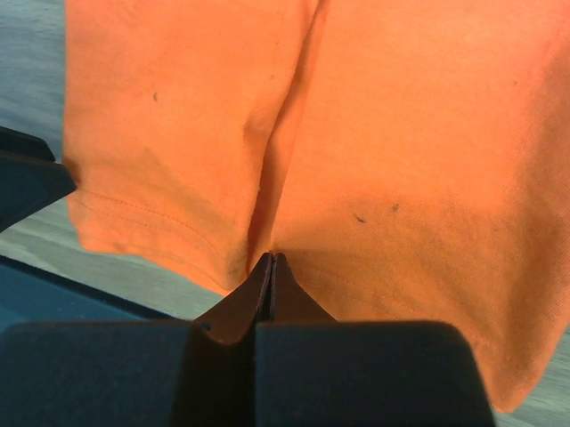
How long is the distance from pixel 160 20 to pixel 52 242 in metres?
0.14

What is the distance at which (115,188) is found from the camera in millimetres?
159

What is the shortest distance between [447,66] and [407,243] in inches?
2.46

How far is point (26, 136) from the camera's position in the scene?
0.15m

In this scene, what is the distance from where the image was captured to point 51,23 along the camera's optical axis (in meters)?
0.14

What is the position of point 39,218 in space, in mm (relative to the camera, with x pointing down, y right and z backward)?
(2, -139, -194)

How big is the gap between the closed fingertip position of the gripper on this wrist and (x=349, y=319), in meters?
0.04

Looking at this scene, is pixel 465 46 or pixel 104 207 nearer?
pixel 465 46

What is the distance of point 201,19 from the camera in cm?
12.3

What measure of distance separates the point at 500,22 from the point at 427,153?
0.04m

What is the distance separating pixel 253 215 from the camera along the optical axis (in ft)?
0.48

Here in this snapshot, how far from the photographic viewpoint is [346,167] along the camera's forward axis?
0.13 meters

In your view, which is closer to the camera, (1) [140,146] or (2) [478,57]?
(2) [478,57]

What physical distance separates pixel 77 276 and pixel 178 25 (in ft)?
0.52

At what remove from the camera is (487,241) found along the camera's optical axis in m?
0.12

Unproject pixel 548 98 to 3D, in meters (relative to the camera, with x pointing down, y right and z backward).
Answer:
(-0.035, 0.078, -0.103)

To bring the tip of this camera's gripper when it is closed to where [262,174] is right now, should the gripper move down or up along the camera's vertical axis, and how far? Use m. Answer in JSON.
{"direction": "up", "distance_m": 0.036}

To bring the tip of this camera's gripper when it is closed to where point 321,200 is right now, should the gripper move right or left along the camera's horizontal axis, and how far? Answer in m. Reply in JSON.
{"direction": "right", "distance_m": 0.019}

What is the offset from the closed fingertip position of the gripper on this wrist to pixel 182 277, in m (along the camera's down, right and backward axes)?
(0.013, -0.049, -0.033)

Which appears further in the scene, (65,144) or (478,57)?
(65,144)

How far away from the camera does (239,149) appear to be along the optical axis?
13.4 centimetres

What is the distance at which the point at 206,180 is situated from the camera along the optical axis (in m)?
0.14

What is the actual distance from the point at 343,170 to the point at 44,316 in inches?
8.90

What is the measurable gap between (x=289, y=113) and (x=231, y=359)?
0.331ft

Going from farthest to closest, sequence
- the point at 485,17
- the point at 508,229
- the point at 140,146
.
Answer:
the point at 140,146, the point at 508,229, the point at 485,17

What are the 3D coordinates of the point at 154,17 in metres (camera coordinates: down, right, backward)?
(-0.073, -0.049, -0.127)

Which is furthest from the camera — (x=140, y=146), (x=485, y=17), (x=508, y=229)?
(x=140, y=146)
